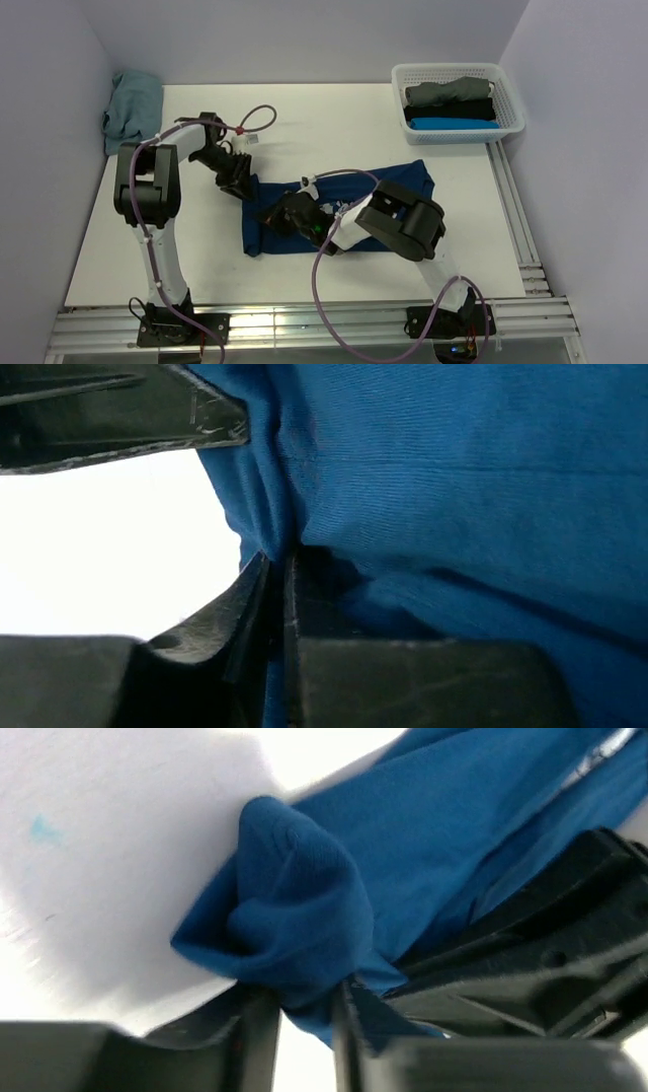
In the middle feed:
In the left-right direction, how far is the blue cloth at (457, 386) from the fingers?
right by 32mm
